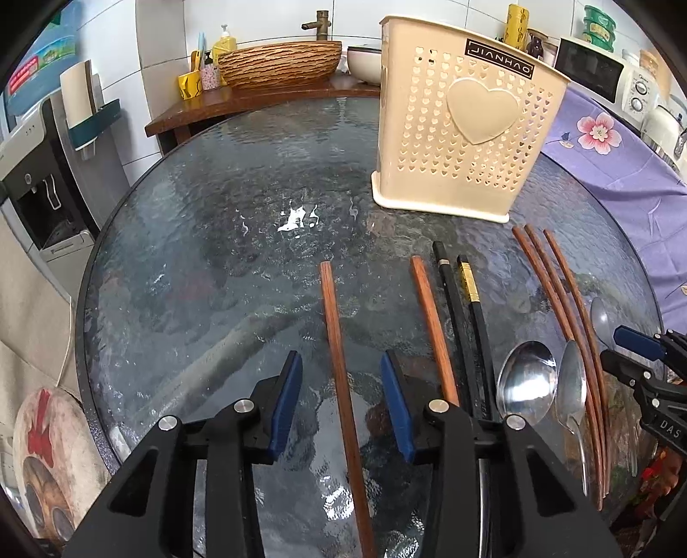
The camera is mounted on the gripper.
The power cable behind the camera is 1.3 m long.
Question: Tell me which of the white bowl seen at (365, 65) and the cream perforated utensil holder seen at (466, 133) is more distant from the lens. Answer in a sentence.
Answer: Comparing the cream perforated utensil holder seen at (466, 133) and the white bowl seen at (365, 65), the more distant object is the white bowl.

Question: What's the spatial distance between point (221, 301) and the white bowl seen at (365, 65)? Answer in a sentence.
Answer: Between point (221, 301) and the white bowl seen at (365, 65), the distance is 75.5cm.

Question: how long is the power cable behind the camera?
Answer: 1.3 m

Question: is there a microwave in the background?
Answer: Yes, there's a microwave at the upper right.

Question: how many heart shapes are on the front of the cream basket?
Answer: one

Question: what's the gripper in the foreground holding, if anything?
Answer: nothing, jaws are open

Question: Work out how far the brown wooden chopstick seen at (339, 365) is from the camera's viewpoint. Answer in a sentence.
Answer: The z-distance from the camera to the brown wooden chopstick seen at (339, 365) is 12.9cm.

